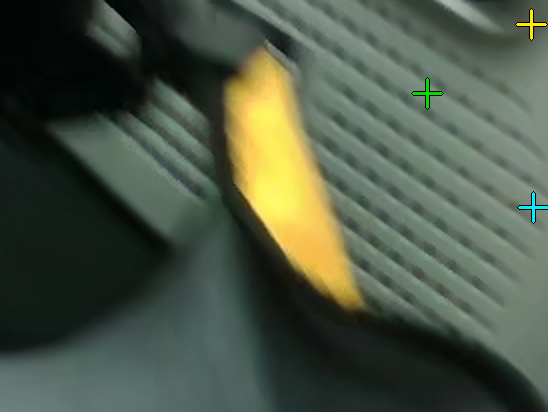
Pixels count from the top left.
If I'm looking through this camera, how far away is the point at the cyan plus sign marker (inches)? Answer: I'd estimate 15 in.
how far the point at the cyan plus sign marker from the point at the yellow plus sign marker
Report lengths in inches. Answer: About 2 in.
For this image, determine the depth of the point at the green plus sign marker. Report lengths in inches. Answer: Looks like 16 in.
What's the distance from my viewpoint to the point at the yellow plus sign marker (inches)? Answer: Around 15 in.
